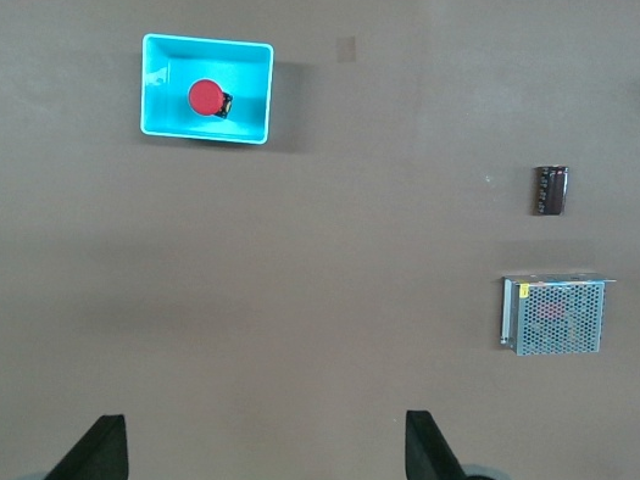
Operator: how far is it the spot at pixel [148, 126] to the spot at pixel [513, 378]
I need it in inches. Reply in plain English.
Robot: Best guess: 23.5 inches.
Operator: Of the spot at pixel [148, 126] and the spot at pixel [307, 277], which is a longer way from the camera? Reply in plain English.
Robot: The spot at pixel [307, 277] is farther.
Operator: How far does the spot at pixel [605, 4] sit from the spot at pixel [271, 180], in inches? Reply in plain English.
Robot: It comes to 18.3 inches.
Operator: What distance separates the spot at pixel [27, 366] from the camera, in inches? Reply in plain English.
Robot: Somewhere near 25.7 inches.
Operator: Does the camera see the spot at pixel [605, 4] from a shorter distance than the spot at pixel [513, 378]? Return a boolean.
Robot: true
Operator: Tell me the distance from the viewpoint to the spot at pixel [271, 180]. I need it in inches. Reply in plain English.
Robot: It's about 24.3 inches away.
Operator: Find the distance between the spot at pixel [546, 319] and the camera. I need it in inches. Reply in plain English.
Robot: Estimated at 24.7 inches.
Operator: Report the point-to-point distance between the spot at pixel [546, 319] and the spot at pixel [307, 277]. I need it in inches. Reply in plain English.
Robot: Close to 12.5 inches.
